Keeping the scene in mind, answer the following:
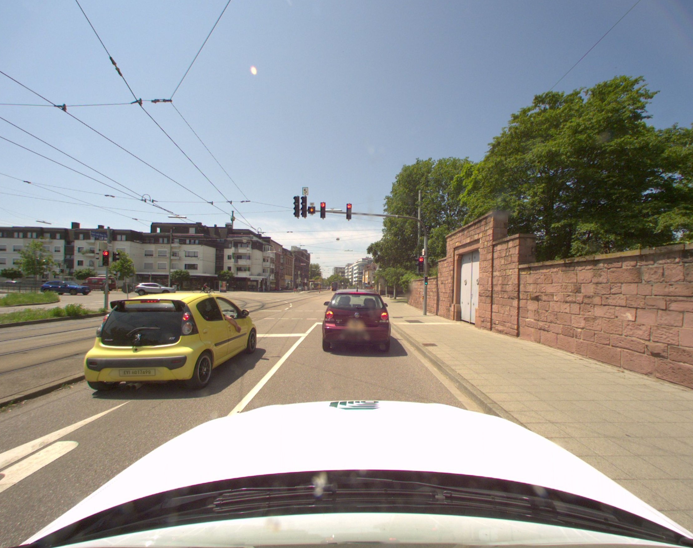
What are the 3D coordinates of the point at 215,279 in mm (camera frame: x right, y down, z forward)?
(-31722, 1454, 73165)

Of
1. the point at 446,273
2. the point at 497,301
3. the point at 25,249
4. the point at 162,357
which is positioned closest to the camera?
the point at 162,357

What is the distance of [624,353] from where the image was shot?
4.98 meters

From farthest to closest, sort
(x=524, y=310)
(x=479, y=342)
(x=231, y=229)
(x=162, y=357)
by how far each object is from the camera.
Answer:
(x=231, y=229) > (x=524, y=310) > (x=479, y=342) > (x=162, y=357)

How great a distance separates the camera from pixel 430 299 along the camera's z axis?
702 inches

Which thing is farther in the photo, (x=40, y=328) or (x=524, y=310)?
(x=40, y=328)

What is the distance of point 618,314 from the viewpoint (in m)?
5.13

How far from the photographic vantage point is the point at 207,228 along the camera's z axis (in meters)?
74.5

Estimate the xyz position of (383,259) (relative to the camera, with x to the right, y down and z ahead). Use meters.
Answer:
(4.04, -1.54, 32.42)

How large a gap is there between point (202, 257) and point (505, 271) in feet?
228

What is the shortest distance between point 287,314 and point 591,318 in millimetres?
13359

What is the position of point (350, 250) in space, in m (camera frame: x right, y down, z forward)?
(0.88, -4.48, 60.40)

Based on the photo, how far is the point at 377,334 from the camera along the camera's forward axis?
6.76 meters

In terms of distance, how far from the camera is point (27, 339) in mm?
8048

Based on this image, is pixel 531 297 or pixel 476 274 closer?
pixel 531 297

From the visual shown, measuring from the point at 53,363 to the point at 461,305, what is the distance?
13.0 metres

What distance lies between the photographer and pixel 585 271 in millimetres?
5914

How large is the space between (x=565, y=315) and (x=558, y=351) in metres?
0.79

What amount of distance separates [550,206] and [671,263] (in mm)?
13168

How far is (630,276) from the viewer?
494cm

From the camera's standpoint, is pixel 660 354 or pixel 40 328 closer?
pixel 660 354

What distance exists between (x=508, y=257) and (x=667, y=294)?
177 inches

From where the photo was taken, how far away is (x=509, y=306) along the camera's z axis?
8.60 meters
